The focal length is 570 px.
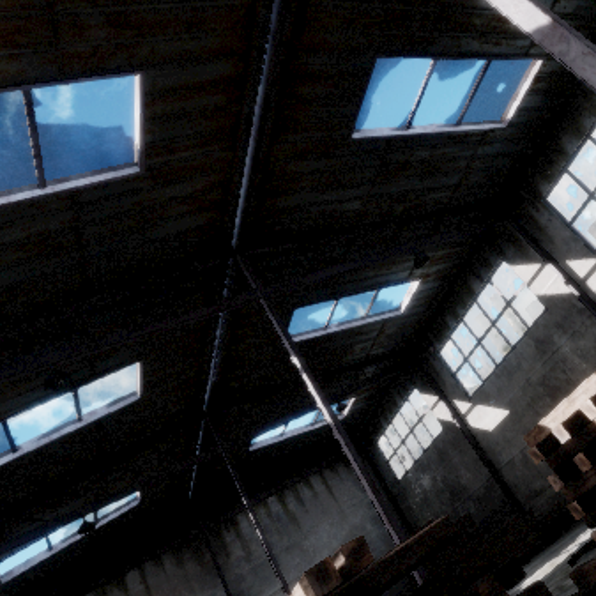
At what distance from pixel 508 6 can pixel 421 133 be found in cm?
737

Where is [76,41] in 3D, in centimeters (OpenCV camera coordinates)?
(-277, -333, 735)

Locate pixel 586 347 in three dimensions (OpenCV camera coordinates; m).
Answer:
(7.89, 1.29, 14.68)

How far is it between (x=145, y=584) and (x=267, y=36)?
21596mm

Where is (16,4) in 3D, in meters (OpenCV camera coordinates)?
(-3.18, -3.42, 6.65)

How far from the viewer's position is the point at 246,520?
25.6 meters

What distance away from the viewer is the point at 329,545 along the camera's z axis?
2551 cm

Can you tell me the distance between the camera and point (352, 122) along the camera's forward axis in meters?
11.0

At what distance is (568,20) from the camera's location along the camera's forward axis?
10.7 m

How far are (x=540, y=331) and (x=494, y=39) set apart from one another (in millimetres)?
8845

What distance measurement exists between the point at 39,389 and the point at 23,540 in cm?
556

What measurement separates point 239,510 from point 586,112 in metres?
20.8

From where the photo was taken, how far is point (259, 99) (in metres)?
9.76

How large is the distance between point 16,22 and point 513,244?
13319mm

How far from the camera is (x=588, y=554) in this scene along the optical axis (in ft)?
33.4

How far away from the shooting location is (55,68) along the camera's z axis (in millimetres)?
7505

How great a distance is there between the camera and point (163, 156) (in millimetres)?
9698

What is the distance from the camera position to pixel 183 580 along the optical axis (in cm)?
2400
